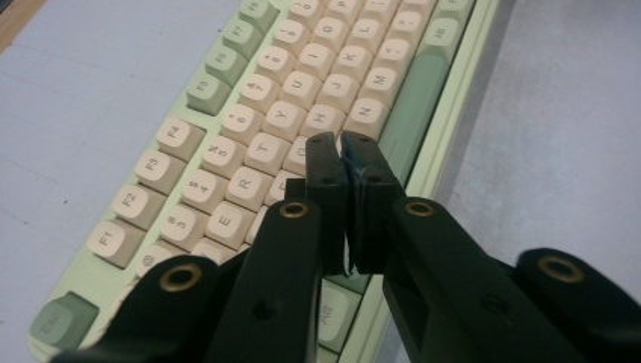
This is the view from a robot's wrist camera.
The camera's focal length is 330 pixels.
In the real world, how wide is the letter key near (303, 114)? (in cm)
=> 1.6 cm.
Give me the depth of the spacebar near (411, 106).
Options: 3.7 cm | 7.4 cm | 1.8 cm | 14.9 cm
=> 14.9 cm
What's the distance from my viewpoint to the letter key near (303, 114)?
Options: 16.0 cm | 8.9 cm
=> 16.0 cm
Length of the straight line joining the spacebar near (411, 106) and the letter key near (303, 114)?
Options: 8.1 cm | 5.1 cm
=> 5.1 cm
